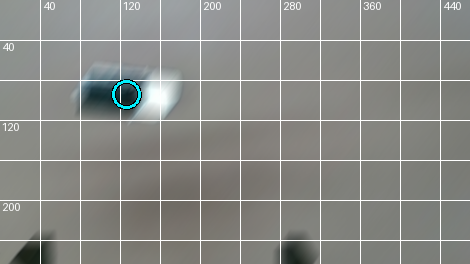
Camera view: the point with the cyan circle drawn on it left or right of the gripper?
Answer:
Left, judging by the image.
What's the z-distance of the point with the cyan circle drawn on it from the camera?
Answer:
52.4cm.
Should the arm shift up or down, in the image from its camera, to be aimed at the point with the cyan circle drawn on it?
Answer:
Nudge it up.
